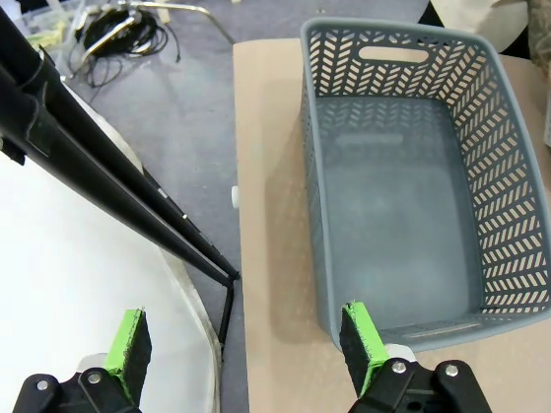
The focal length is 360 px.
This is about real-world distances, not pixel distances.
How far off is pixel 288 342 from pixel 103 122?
136.4cm

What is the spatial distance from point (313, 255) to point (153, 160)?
3.798 ft

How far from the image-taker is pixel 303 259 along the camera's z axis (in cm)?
37.7

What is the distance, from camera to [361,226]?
0.39 metres

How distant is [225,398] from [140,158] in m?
0.98

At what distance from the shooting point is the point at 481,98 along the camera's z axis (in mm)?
354

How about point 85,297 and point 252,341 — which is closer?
point 252,341

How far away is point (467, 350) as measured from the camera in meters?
0.35

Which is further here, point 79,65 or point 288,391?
point 79,65

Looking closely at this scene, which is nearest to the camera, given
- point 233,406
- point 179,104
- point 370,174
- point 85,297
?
point 370,174

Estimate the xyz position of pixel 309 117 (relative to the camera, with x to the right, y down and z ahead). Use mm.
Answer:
(29, -74, 292)

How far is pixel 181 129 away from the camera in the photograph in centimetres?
141.6

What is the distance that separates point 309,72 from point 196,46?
4.796ft

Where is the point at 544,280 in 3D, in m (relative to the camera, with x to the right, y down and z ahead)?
(0.252, 0.068, 0.262)

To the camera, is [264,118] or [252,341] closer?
[252,341]

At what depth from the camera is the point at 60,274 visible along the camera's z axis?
42.5 centimetres

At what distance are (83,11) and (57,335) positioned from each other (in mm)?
1790

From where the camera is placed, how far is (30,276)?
35.8cm

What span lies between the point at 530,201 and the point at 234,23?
1645mm

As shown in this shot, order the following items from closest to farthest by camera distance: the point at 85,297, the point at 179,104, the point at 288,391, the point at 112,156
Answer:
the point at 112,156
the point at 288,391
the point at 85,297
the point at 179,104

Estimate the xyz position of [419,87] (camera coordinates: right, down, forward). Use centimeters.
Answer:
(18.4, -15.2, 41.4)

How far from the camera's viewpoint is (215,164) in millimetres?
1371

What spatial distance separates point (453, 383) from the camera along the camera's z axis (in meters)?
0.08
